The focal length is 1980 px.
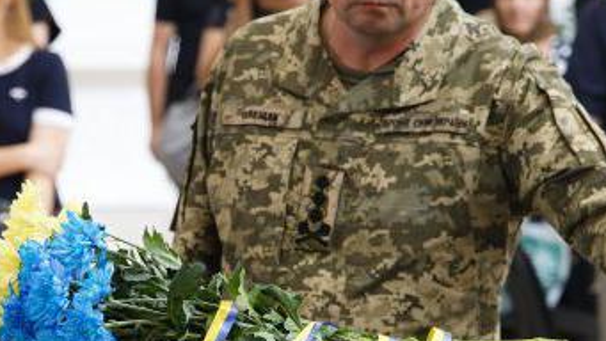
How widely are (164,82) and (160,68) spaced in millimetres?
58

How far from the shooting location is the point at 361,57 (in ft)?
9.79

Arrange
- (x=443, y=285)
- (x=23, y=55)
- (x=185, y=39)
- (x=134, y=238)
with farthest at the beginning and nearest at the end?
(x=134, y=238) → (x=185, y=39) → (x=23, y=55) → (x=443, y=285)

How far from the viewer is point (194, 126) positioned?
3171 mm

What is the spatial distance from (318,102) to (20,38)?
2928 millimetres

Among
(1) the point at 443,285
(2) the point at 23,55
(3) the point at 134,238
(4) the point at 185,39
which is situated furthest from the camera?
(3) the point at 134,238

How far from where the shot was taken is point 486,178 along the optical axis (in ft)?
9.52

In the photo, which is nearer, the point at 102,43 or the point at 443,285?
the point at 443,285

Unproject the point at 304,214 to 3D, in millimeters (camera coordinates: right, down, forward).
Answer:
(3, 65, 2962)

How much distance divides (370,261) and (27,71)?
2966mm

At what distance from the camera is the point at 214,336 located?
240 centimetres

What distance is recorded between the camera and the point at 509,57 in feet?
9.57

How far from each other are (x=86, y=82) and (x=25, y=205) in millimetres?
8746

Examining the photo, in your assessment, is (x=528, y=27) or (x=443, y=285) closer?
(x=443, y=285)

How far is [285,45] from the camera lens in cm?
307

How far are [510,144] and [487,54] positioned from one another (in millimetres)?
146

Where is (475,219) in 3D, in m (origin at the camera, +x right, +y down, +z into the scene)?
(0.25, 0.07, 2.93)

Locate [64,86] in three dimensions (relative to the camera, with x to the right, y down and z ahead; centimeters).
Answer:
(-70, -25, 578)

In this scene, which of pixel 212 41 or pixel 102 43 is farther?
pixel 102 43

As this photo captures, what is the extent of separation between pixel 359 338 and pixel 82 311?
0.48 m

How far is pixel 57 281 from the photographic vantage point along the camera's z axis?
89.5 inches

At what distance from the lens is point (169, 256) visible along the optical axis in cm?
255

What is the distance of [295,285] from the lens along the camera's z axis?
296 cm
